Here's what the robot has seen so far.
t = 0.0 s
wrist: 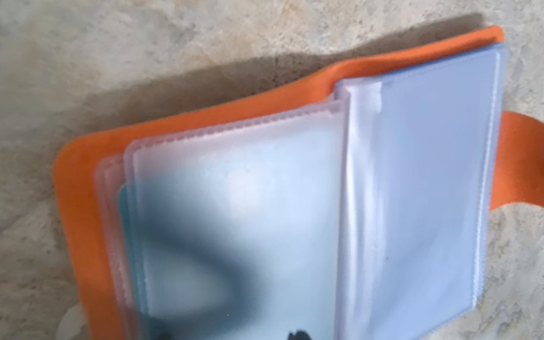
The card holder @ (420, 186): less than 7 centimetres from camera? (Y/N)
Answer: N
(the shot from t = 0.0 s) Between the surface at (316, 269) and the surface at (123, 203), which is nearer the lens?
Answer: the surface at (123, 203)
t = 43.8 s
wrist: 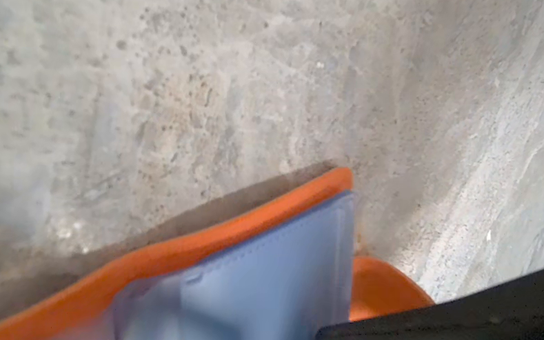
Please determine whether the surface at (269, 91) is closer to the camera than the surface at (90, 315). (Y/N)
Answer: N
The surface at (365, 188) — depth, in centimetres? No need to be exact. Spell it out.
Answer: fourteen centimetres
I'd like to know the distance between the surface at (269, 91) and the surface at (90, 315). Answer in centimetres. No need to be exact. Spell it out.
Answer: six centimetres
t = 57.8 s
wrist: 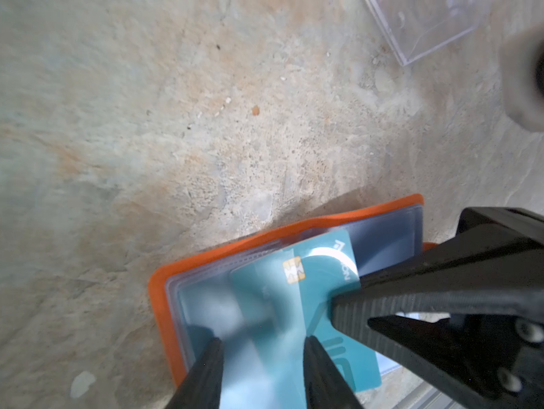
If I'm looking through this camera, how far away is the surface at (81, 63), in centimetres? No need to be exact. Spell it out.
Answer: seven centimetres
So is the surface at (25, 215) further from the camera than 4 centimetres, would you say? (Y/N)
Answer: Y
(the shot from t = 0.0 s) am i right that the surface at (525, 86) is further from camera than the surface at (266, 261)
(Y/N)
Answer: Y
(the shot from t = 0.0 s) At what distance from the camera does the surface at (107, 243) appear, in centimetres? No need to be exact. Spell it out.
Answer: nine centimetres
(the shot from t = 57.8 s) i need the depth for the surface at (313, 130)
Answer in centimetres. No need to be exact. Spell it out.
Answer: eleven centimetres
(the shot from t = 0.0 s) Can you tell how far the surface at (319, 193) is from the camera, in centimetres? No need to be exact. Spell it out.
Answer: eleven centimetres
